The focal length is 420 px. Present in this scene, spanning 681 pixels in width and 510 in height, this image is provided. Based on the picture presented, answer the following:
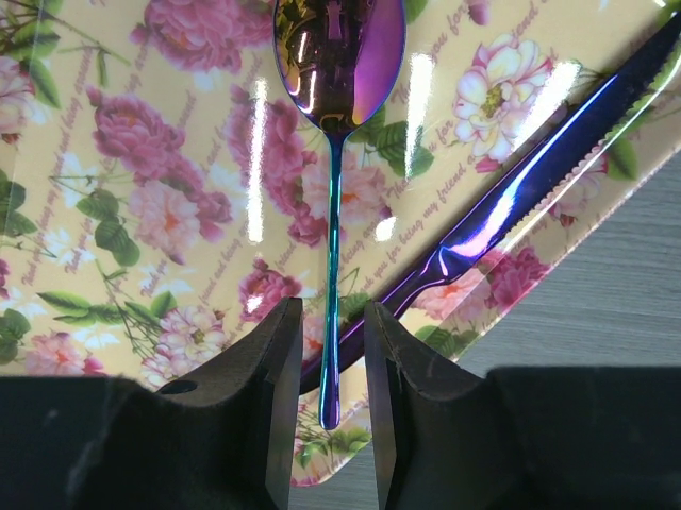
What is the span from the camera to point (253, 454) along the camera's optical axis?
66mm

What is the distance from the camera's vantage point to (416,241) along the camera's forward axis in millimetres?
173

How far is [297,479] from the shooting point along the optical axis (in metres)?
0.252

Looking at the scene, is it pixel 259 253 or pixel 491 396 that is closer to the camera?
pixel 491 396

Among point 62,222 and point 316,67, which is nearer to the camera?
point 316,67

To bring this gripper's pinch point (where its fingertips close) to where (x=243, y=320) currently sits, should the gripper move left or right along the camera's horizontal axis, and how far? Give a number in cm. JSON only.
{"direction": "left", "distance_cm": 4.4}

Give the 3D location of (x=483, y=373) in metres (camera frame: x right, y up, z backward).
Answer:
(0.074, -0.061, -0.218)

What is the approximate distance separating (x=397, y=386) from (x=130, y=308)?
16.8 centimetres

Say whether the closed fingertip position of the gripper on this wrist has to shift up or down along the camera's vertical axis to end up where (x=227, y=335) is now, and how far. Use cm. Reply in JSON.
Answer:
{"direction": "down", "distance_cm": 2.0}

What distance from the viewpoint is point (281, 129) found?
15.1 centimetres

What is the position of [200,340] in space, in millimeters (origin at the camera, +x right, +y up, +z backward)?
(-71, -42, -209)

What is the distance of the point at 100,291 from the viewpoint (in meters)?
0.197

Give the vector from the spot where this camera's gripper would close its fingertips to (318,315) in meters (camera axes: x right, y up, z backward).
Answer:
(-0.007, -0.009, -0.046)

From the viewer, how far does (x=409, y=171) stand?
0.514ft

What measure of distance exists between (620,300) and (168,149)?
0.673 ft

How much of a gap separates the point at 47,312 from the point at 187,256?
0.291ft

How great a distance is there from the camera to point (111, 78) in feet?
0.476

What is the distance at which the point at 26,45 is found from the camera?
14.0 cm

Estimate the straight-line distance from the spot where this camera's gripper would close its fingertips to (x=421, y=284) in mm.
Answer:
49

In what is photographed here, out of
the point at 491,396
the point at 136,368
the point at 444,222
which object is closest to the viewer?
the point at 491,396

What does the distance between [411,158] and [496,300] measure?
0.236 ft

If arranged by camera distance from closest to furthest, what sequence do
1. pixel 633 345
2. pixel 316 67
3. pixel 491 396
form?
1. pixel 491 396
2. pixel 316 67
3. pixel 633 345

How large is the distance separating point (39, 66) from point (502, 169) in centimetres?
17.0

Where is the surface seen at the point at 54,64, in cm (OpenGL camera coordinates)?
(-10.0, 6.8, -14.5)

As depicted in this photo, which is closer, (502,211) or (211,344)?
(502,211)

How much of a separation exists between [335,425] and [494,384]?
0.686 ft

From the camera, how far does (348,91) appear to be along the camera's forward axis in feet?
0.384
